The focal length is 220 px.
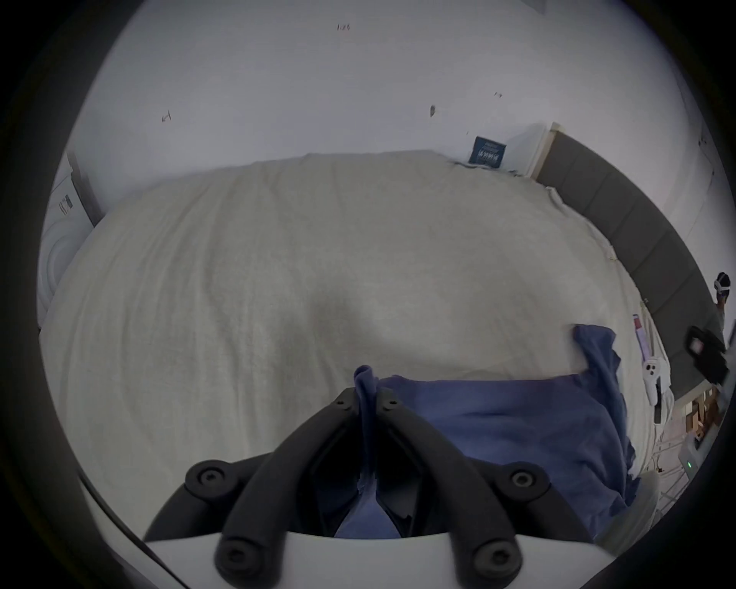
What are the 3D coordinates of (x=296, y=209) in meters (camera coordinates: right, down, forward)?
(-0.136, -0.161, 0.375)

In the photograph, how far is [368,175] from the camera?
49.8 centimetres

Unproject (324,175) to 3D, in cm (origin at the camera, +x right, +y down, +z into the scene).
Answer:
(-11.0, -29.9, 48.3)

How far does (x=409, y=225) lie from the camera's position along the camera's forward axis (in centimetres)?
37.2

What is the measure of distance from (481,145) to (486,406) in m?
0.976

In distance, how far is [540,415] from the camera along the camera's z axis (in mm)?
174

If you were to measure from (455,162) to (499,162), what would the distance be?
0.322 m

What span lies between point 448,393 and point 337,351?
12.2 cm

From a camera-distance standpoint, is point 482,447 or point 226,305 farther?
point 226,305

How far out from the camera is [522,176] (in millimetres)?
719

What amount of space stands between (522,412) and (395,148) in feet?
2.807

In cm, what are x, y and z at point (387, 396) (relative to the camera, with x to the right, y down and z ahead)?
(0.9, 4.8, 9.5)

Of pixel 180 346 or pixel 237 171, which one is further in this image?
pixel 237 171

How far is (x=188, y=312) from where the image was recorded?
0.226 m

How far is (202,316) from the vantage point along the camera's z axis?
0.743 feet

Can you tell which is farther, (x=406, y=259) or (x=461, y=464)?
(x=406, y=259)

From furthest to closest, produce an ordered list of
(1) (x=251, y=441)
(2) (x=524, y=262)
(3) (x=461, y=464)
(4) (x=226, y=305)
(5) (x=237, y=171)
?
(5) (x=237, y=171) > (2) (x=524, y=262) > (4) (x=226, y=305) > (1) (x=251, y=441) > (3) (x=461, y=464)

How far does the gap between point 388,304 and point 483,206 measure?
1.288 feet

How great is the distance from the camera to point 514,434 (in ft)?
0.548

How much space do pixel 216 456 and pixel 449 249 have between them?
0.422 metres

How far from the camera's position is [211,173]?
20.73 inches

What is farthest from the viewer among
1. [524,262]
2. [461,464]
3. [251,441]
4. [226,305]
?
[524,262]

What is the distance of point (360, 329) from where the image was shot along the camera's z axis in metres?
0.244
